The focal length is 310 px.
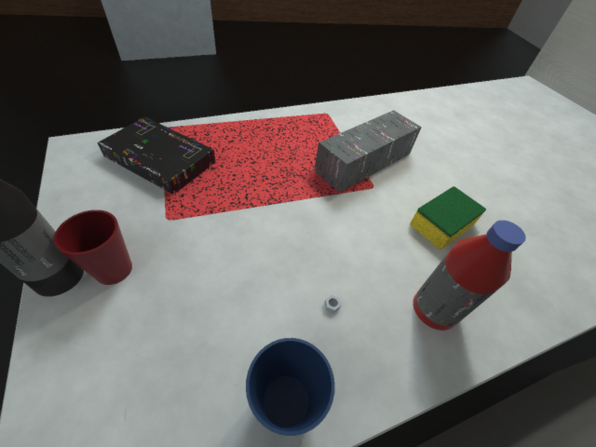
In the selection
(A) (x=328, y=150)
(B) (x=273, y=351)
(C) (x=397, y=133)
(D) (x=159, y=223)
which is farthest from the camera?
(C) (x=397, y=133)

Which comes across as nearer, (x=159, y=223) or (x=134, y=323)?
(x=134, y=323)

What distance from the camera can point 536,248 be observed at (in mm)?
522

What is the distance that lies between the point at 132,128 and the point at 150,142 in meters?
0.059

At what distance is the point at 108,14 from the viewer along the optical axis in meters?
2.169

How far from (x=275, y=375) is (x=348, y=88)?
2.433m

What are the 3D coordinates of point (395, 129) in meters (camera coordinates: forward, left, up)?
(0.595, -0.186, 0.179)

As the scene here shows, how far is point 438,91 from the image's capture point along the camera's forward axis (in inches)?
33.84

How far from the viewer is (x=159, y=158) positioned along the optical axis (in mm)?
541

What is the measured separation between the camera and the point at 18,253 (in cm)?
33.4

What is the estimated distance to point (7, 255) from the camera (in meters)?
0.330

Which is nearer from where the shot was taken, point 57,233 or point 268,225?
point 57,233

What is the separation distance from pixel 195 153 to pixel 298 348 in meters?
0.397

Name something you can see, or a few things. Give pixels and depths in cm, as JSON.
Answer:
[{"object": "cup", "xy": [89, 236], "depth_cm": 40.4}, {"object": "box", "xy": [157, 154], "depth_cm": 54.9}, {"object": "bottle", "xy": [467, 276], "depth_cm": 32.8}, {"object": "sponge", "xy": [447, 217], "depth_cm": 49.4}]

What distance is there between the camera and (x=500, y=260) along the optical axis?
0.312m

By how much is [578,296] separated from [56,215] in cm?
80.6

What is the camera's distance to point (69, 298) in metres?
0.402

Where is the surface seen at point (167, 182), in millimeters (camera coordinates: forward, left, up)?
(515, 216, 67)
